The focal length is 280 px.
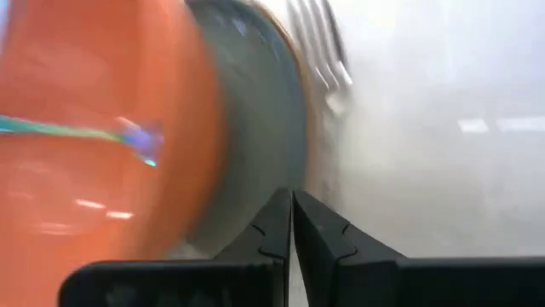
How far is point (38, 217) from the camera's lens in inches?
8.23

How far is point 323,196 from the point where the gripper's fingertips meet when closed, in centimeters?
6.1

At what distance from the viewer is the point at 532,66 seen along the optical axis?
0.403 feet

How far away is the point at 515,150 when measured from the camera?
123mm

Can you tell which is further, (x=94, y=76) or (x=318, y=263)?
(x=94, y=76)

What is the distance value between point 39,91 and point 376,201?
0.875 ft

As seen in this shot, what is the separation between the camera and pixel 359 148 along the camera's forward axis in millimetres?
159

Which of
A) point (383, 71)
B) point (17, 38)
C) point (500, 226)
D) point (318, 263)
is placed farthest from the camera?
point (17, 38)

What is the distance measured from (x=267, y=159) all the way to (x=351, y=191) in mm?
55

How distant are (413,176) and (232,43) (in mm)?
148

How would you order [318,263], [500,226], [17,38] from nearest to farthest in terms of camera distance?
[318,263]
[500,226]
[17,38]

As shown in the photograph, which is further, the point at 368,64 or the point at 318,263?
the point at 368,64

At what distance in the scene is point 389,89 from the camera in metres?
0.15

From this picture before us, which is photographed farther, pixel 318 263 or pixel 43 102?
pixel 43 102

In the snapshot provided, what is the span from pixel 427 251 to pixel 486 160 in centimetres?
5.1

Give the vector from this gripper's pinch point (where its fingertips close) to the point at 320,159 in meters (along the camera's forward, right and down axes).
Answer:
(0.060, 0.019, -0.015)

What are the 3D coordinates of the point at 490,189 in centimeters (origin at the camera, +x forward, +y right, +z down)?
(12.6, 10.0, 1.7)

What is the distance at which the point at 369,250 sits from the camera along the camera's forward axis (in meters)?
0.06

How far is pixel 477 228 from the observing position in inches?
5.01

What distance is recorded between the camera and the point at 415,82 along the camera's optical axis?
14.7cm

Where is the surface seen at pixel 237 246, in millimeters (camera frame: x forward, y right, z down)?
(64, -8, 22)

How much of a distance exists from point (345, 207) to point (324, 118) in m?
0.06

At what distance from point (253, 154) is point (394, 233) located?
0.311 feet

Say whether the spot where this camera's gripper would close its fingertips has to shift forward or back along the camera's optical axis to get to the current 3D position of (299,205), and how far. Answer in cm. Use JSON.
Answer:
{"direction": "back", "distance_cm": 2.1}

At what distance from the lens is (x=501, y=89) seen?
0.13 m

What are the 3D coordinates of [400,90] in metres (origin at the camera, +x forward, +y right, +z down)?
(0.151, 0.070, -0.034)

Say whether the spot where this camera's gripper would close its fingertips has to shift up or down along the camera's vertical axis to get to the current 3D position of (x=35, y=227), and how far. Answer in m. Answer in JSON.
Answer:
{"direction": "down", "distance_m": 0.037}
